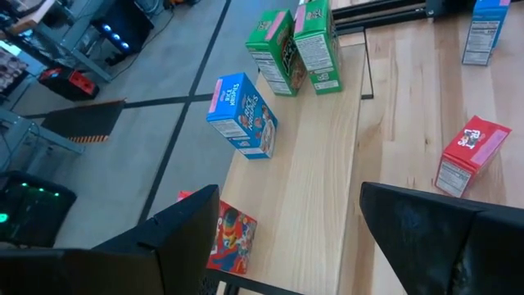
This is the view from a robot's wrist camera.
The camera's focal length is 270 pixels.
Operator: If the blue box at [241, 117] stays put, must the gripper move to the right to align with it?
1) No 2) Yes
Robot: 1
Operator: With this view, which vertical direction should the gripper go to avoid bumping into the red cereal box at [237, 224]?
1) up 2) down
Robot: 1
Operator: To get to the blue box at [241, 117], does the red cereal box at [237, 224] need to travel up or down in the frame?
1) down 2) up
Robot: 2
Operator: Would the gripper be moving away from the red cereal box at [237, 224] if it shifted to the right?
1) No 2) Yes
Robot: 2
